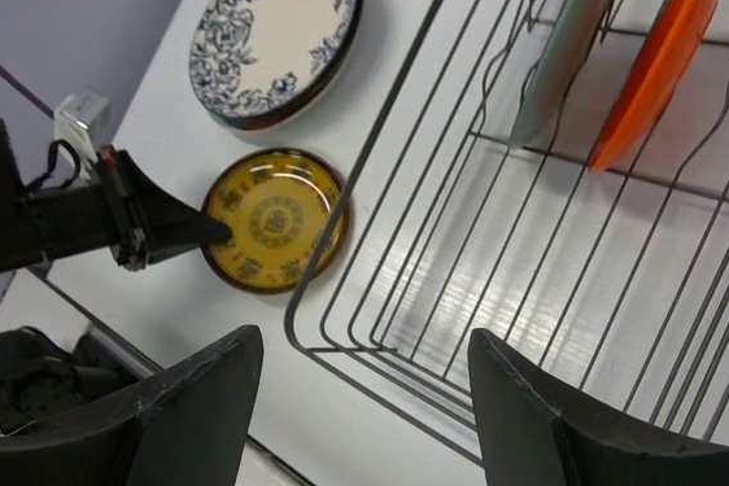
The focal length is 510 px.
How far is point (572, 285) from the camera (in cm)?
37.6
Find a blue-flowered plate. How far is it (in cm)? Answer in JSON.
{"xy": [276, 29], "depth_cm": 54.2}
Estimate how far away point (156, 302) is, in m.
0.573
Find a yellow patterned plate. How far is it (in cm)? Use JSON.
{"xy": [276, 195], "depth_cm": 51.1}
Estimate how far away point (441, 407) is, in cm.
35.2
